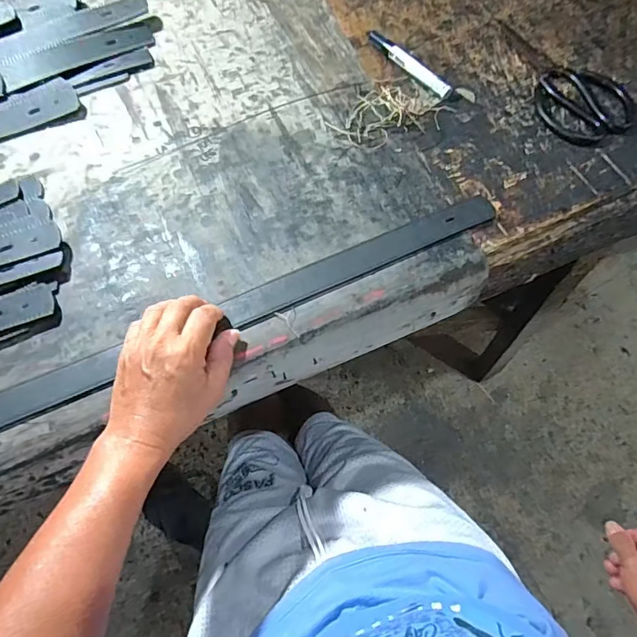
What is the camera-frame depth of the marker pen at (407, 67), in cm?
57.6
